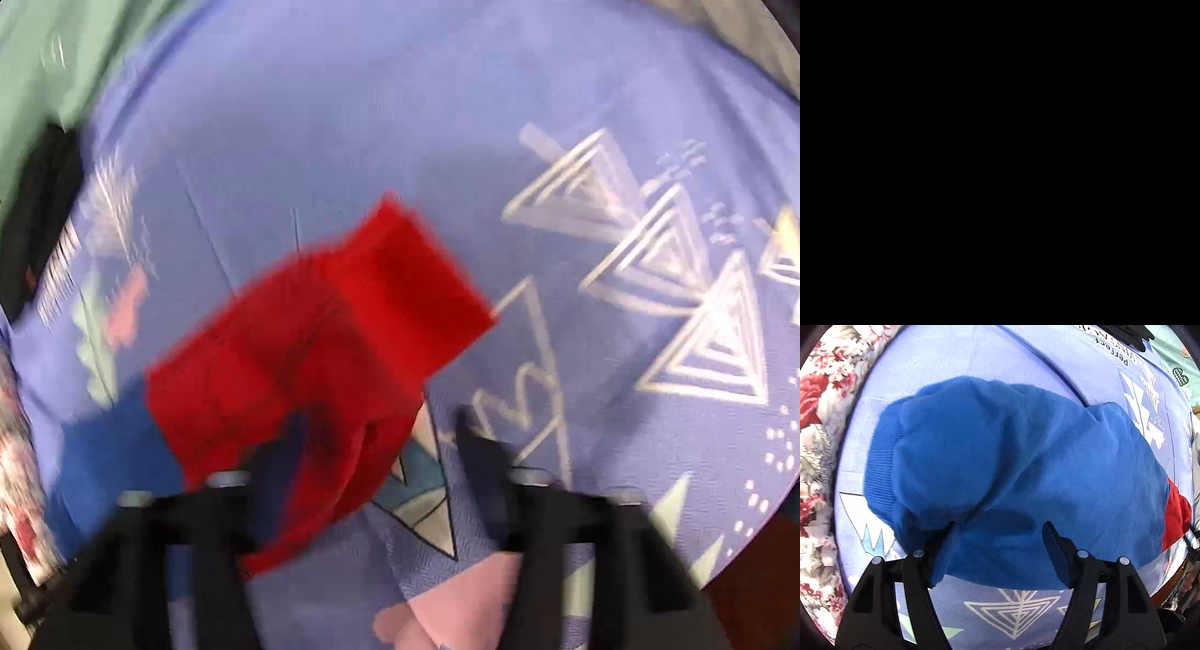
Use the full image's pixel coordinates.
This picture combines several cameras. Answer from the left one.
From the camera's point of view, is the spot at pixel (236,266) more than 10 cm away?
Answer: Yep
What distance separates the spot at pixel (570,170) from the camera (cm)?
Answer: In this image, the depth of the spot at pixel (570,170) is roughly 16.4 cm.
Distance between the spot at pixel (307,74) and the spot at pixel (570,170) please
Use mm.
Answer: The direct distance between the spot at pixel (307,74) and the spot at pixel (570,170) works out to 206 mm.
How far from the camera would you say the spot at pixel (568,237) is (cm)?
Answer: Measured from the camera, the spot at pixel (568,237) is 16.0 cm away.
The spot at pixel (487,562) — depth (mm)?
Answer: The depth of the spot at pixel (487,562) is 135 mm.
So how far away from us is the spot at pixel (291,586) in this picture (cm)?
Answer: The spot at pixel (291,586) appears at a camera distance of 15.7 cm.
